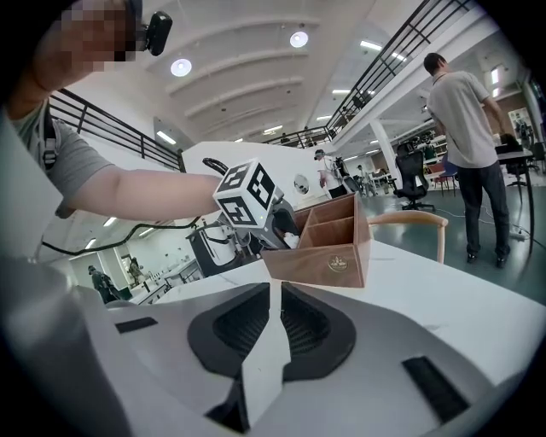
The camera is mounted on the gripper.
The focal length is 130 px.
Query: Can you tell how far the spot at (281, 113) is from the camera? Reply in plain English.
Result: The spot at (281, 113) has a depth from the camera of 592.1 centimetres.
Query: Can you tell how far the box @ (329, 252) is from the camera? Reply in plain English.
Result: The box @ (329, 252) has a depth from the camera of 16.8 centimetres.
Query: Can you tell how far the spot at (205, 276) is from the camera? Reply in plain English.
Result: The spot at (205, 276) has a depth from the camera of 218.1 centimetres.
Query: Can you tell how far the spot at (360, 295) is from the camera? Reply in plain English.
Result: The spot at (360, 295) has a depth from the camera of 14.0 centimetres.
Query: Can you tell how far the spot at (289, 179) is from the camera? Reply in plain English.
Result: The spot at (289, 179) has a depth from the camera of 340.1 centimetres.
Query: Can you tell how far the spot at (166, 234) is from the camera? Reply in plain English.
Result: The spot at (166, 234) has a depth from the camera of 561.2 centimetres.
